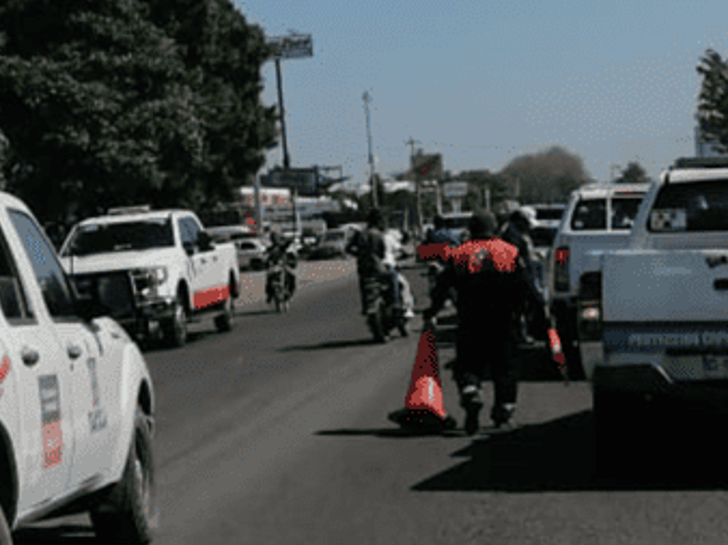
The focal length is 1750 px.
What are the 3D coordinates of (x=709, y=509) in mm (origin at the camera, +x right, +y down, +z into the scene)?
(1841, 1264, 9517)

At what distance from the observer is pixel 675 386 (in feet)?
35.2

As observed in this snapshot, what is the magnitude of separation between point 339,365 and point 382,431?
6.94 metres

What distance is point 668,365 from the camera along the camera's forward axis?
10765 millimetres

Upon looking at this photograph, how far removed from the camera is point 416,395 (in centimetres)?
1372

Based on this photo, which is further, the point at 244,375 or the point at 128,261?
the point at 128,261

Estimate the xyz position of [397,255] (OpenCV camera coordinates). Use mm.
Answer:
(479, -249, 25345)

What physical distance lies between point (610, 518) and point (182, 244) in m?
18.5

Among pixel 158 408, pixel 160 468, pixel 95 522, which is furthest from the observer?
pixel 158 408

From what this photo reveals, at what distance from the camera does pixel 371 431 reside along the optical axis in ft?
45.5

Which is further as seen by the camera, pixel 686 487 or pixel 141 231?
pixel 141 231

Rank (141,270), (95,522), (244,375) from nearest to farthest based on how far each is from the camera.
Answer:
1. (95,522)
2. (244,375)
3. (141,270)

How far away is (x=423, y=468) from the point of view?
11579 mm

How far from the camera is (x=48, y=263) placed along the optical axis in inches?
318

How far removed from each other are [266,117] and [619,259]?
224 ft

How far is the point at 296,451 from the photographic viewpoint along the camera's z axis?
1275cm

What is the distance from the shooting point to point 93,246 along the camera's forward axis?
2753cm

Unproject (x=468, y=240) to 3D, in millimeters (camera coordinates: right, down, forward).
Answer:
(811, -252, 13724)

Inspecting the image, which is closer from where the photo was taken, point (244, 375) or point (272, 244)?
point (244, 375)

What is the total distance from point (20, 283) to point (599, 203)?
1354 cm

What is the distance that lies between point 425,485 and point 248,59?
224ft

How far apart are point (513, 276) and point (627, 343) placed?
2629mm

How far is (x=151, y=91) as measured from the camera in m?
45.9
